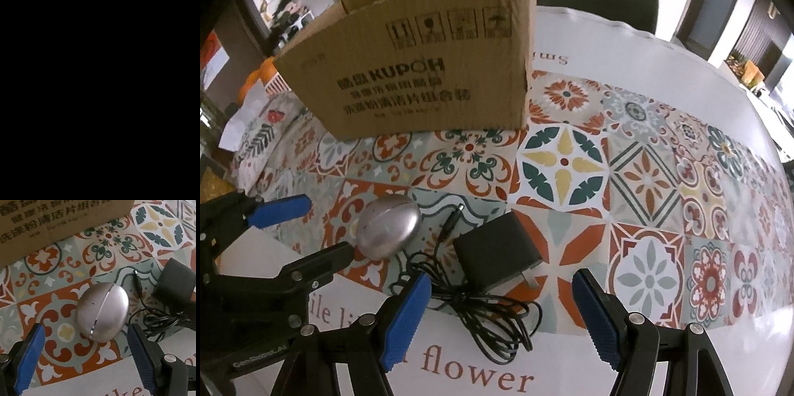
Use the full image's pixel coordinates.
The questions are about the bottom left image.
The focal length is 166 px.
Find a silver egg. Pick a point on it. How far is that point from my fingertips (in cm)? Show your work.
Where the fingertips would meet: pixel (85, 327), depth ≈ 13.1 cm
Silver egg: pixel (102, 312), depth ≈ 15.4 cm
Ahead = object depth - fingertip depth = 15.4 - 13.1 = 2.3 cm
Right of the fingertips ≈ 1.6 cm
Down from the fingertips ≈ -0.9 cm
Distance = √(ahead² + right² + down²) = √(2.3² + 1.6² + (-0.9)²) = 2.9 cm
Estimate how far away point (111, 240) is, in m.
0.216
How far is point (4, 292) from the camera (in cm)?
18.9
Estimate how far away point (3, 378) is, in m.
0.060
